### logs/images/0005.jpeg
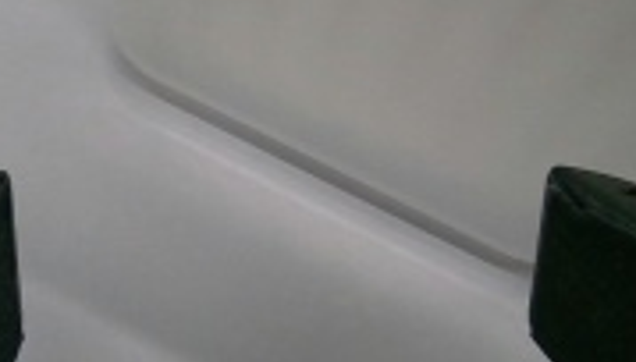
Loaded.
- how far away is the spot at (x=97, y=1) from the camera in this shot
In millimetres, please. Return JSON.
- {"estimate_mm": 204}
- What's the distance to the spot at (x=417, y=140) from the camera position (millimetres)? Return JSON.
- {"estimate_mm": 161}
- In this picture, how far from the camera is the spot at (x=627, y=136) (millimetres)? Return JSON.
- {"estimate_mm": 142}
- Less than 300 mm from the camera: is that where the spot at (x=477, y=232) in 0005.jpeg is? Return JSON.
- {"estimate": true}
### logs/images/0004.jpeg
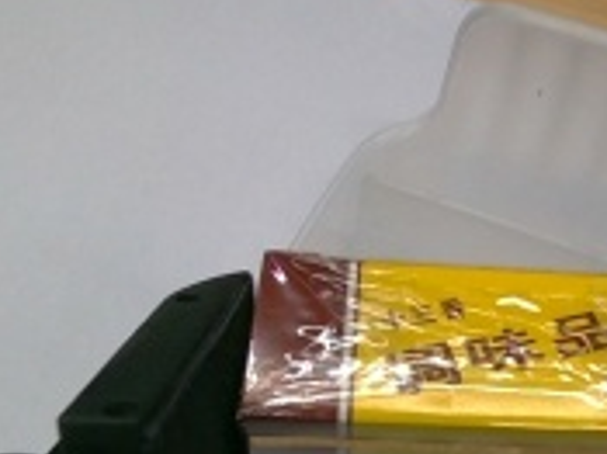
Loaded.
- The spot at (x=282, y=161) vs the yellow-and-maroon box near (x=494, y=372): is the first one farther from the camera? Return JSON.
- {"estimate": true}
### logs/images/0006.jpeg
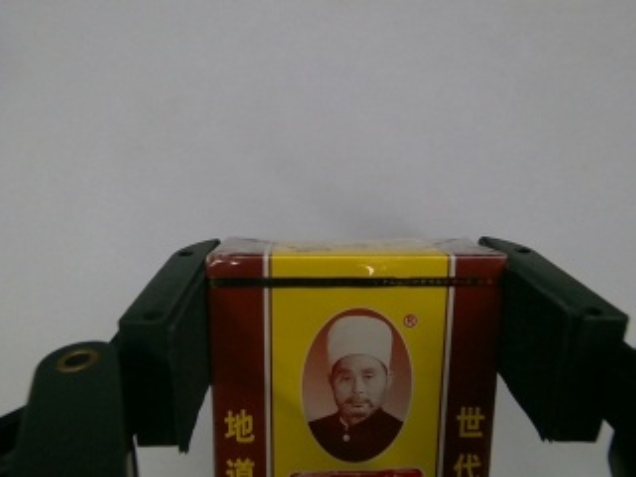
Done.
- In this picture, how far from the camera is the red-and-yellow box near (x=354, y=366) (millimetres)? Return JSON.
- {"estimate_mm": 81}
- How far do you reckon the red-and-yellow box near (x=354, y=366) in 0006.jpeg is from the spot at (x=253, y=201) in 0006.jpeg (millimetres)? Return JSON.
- {"estimate_mm": 114}
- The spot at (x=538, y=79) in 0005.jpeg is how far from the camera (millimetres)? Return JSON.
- {"estimate_mm": 139}
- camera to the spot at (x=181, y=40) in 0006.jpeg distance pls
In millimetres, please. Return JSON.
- {"estimate_mm": 219}
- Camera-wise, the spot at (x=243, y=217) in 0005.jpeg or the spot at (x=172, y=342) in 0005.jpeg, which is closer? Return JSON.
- {"estimate": "spot at (x=172, y=342) in 0005.jpeg"}
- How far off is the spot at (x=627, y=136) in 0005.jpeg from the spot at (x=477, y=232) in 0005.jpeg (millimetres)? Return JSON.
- {"estimate_mm": 43}
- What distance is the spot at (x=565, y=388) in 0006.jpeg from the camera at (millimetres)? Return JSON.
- {"estimate_mm": 69}
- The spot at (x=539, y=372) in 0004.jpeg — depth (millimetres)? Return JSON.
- {"estimate_mm": 78}
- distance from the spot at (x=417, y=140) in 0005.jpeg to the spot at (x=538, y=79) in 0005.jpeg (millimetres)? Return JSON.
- {"estimate_mm": 30}
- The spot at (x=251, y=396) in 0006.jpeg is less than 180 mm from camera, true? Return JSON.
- {"estimate": true}
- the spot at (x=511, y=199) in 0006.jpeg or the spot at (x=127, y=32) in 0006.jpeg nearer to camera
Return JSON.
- {"estimate": "spot at (x=511, y=199) in 0006.jpeg"}
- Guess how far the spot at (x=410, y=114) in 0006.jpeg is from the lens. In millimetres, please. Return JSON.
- {"estimate_mm": 202}
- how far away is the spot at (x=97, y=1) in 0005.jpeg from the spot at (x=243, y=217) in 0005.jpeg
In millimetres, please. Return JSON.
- {"estimate_mm": 78}
